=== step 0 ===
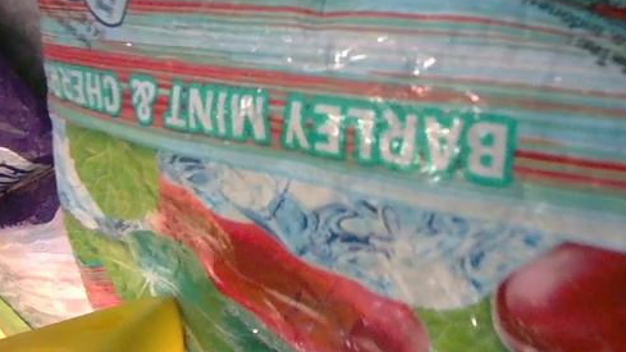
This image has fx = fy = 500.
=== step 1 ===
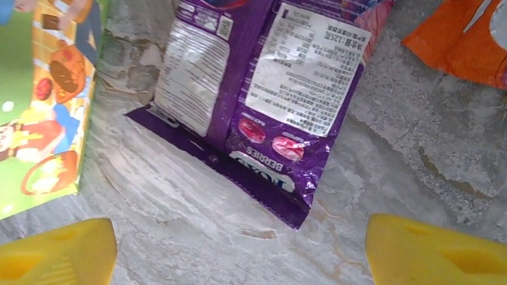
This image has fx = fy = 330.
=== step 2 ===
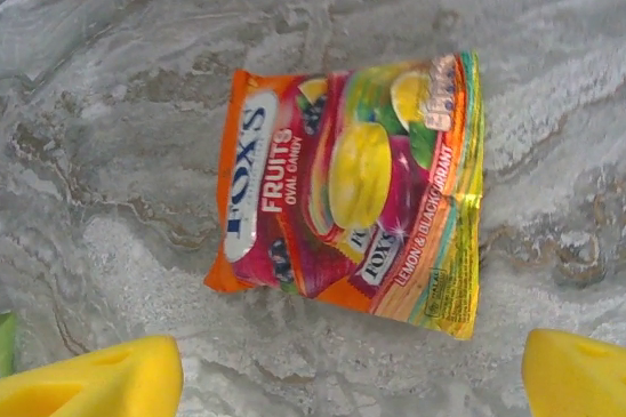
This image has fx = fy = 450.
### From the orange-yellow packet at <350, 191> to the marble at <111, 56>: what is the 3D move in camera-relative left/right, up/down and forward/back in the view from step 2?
Left: 20cm, up: 11cm, forward: 16cm.

